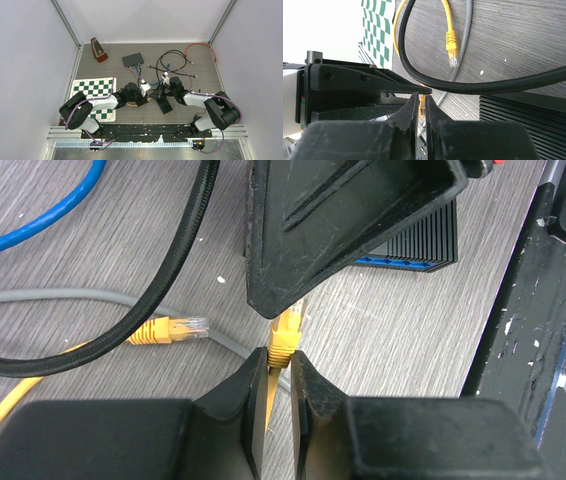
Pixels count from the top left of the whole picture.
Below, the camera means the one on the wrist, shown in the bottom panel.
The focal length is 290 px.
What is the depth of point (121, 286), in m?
0.17
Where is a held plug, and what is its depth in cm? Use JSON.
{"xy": [287, 334], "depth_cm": 13.0}
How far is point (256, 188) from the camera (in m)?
0.09
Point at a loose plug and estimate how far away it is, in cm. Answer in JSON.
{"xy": [170, 329], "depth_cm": 16.2}
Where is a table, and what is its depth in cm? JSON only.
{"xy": [400, 333], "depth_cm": 20.7}
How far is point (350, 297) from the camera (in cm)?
20.2
